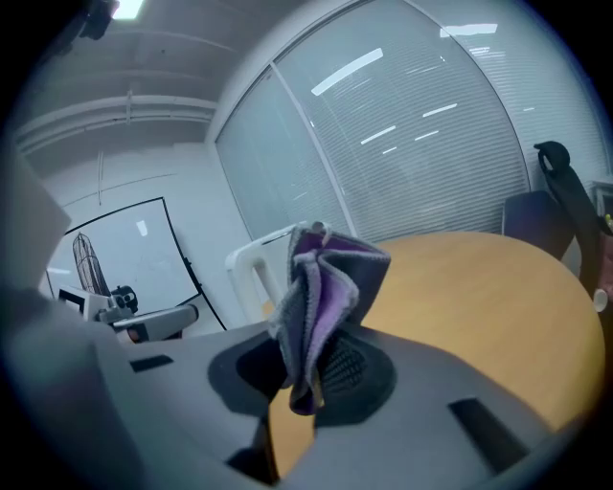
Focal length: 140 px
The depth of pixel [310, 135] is 815 millimeters.
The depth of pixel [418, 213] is 658 millimeters.
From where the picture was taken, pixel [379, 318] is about 291 millimeters away.
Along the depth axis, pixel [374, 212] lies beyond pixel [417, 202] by 150 millimeters.
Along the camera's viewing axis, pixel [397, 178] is 658 millimeters out.
